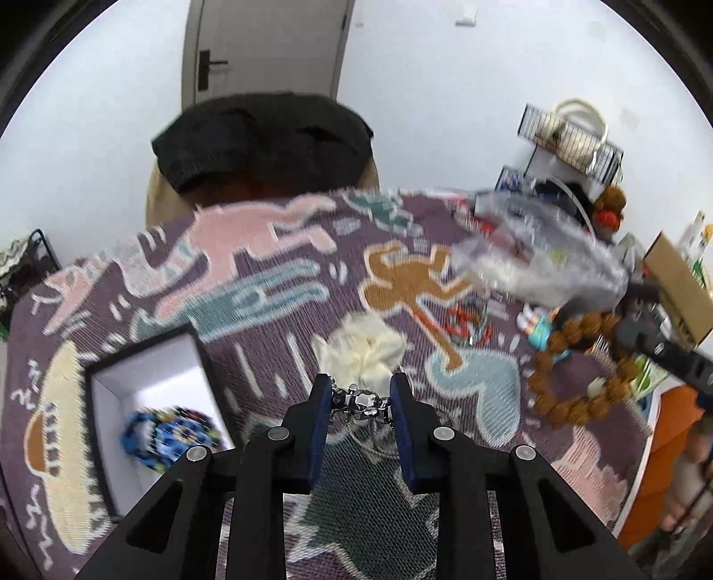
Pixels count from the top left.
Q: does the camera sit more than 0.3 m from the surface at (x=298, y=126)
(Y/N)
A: Y
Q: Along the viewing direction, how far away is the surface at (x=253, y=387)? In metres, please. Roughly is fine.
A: Close to 0.21 m.
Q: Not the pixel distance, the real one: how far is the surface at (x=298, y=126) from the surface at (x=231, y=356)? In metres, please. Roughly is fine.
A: It's about 0.48 m.
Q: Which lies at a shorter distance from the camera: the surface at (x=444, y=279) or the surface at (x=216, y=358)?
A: The surface at (x=216, y=358) is closer to the camera.
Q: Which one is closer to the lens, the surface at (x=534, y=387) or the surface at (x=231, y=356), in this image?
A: The surface at (x=534, y=387) is the nearer one.
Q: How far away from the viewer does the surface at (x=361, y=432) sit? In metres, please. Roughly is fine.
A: I'd estimate 0.20 m.
